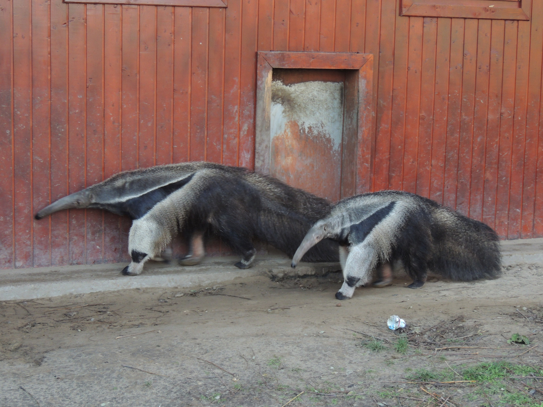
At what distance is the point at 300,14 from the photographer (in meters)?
6.76

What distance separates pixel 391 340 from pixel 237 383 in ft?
4.67

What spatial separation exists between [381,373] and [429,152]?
404 cm

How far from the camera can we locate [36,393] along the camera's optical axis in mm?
3744

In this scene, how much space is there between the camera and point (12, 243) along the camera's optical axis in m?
6.31

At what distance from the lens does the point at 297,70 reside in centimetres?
714

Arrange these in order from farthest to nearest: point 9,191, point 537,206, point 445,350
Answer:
point 537,206, point 9,191, point 445,350

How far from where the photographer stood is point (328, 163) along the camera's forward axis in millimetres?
7438

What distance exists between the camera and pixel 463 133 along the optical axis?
24.4 ft

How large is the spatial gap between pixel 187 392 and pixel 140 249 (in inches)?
107

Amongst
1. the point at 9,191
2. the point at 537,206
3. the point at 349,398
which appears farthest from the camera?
the point at 537,206

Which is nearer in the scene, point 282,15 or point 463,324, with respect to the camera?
point 463,324

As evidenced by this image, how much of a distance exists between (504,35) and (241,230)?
13.9ft

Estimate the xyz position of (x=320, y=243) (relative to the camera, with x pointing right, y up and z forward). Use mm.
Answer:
(582, -476, 6852)

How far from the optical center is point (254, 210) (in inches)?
258

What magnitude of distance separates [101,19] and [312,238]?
10.8 ft

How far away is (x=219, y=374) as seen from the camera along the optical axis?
4.01 metres

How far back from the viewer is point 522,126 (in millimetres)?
7617

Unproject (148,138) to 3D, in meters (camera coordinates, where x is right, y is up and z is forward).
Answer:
(-1.41, 0.74, 6.56)

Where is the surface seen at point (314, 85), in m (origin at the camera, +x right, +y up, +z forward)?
(0.54, 1.48, 7.23)

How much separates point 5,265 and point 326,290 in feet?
11.6

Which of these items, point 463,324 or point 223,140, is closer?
point 463,324

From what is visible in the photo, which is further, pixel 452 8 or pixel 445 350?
pixel 452 8
